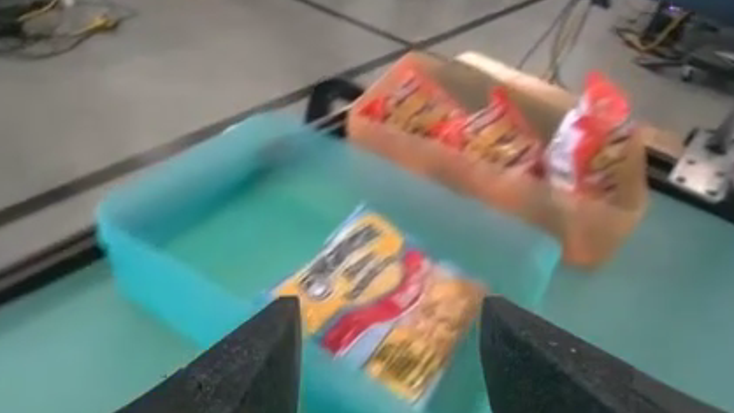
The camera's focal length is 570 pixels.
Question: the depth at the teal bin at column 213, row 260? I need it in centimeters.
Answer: around 40.7 centimeters

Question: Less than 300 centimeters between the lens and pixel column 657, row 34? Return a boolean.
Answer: false

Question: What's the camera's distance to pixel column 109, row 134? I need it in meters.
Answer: around 2.018 meters

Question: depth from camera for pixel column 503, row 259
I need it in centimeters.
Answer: around 41.0 centimeters

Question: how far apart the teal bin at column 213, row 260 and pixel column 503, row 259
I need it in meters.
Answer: around 0.208 meters

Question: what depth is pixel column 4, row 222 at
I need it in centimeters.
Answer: around 158.1 centimeters

